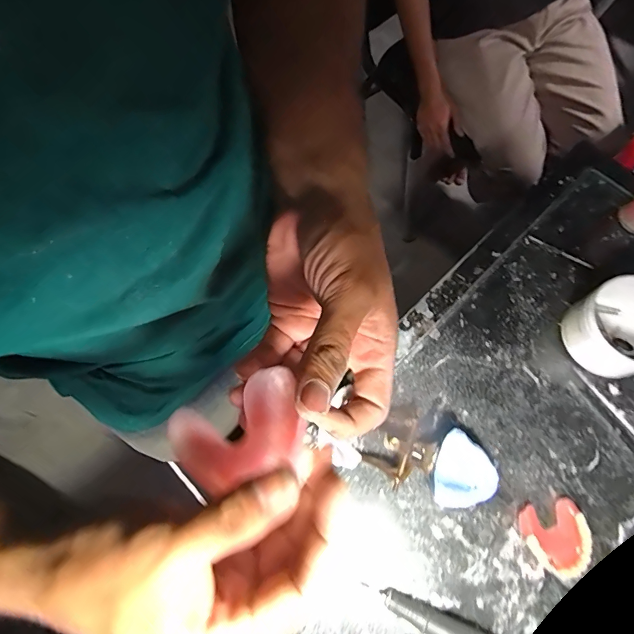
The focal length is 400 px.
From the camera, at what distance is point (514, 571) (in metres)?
0.363

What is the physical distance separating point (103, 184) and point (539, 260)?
45.6 cm

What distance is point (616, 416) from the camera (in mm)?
404

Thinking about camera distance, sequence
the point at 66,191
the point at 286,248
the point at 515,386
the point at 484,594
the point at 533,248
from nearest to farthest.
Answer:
the point at 66,191 < the point at 286,248 < the point at 484,594 < the point at 515,386 < the point at 533,248

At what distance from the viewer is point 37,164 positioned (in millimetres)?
161

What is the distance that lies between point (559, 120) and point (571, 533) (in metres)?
0.921

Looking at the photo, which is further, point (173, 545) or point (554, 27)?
point (554, 27)

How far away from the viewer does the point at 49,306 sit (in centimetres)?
21.4

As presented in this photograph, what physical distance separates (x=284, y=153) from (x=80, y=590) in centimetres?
23.3

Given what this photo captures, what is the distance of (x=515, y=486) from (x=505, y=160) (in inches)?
29.39

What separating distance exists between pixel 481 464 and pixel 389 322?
222 mm

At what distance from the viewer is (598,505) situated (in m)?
0.378

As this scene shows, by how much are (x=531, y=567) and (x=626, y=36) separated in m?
1.989

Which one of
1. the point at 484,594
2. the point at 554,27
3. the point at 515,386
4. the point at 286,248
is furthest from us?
the point at 554,27

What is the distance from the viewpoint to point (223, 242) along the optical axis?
250 millimetres

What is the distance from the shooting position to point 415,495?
38.7 cm

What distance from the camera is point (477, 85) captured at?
892 mm

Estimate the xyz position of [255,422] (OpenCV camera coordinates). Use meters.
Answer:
(-0.027, 0.047, 0.175)

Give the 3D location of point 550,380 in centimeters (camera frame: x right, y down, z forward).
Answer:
(24.7, 6.7, 41.9)

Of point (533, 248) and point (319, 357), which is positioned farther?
point (533, 248)

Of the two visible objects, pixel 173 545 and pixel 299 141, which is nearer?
pixel 173 545

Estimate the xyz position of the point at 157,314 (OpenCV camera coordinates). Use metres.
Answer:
(-0.098, -0.001, 0.243)

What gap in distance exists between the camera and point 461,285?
1.514 feet
